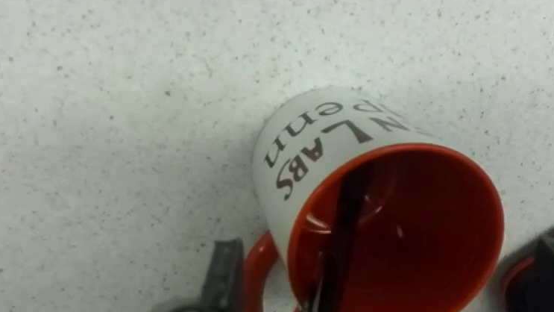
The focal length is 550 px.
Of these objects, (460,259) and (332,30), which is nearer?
(460,259)

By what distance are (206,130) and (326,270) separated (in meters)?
0.104

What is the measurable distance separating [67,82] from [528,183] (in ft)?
0.843

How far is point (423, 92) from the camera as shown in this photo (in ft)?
0.950

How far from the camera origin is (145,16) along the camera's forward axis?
0.830 feet

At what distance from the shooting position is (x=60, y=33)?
0.816ft

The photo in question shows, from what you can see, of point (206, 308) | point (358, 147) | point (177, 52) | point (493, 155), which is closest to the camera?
point (206, 308)

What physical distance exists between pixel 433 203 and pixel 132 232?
15.2cm

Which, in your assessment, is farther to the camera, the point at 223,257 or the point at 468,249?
the point at 468,249

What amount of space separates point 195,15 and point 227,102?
0.043 m

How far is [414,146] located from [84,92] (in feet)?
0.511

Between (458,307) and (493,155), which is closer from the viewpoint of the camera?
(458,307)

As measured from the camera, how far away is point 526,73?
0.975ft

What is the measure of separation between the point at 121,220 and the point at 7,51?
0.311ft

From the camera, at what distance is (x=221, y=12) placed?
0.848 feet

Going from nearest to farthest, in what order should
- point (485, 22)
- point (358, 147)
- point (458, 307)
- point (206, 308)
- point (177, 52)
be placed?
point (206, 308) < point (358, 147) < point (458, 307) < point (177, 52) < point (485, 22)

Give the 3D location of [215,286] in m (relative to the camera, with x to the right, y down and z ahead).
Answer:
(-0.015, 0.031, 0.129)

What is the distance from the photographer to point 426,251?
0.249m

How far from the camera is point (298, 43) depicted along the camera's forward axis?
0.883 feet

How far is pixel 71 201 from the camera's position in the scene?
0.895ft

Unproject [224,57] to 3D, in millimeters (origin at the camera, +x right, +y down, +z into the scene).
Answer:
(-25, -47, 265)

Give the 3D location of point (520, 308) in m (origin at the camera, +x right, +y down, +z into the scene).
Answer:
(0.143, 0.089, 0.315)

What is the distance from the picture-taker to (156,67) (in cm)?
26.0
